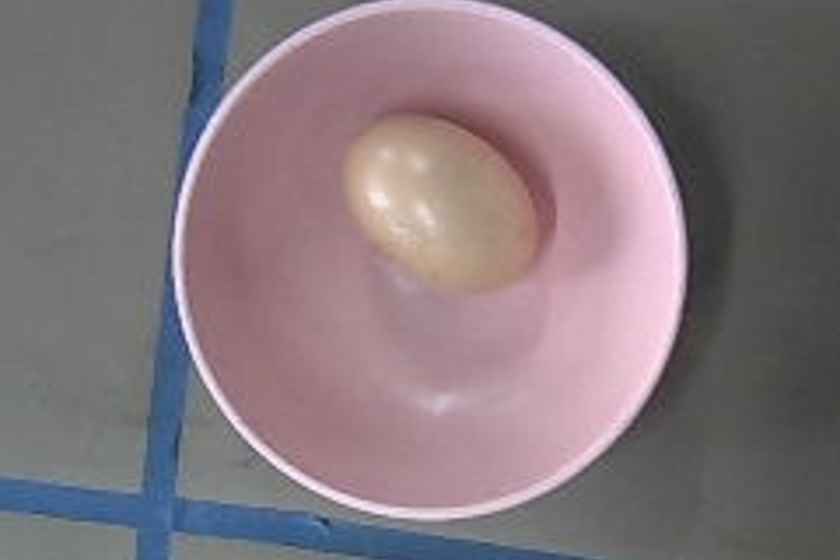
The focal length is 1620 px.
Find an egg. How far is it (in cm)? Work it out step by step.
Pixel: (435, 194)
Edge pixels: (361, 134), (523, 273)
Size in the image = sqrt((523 - 361)^2 + (273 - 134)^2) = 213 px
Physical size ≈ 5.9 cm
Distance from the camera = focal length * physical size / size in the image = 1620 * 5.9 / 213 = 44.9 cm
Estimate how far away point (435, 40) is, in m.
0.430
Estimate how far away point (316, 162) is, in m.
0.460
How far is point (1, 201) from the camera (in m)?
0.486
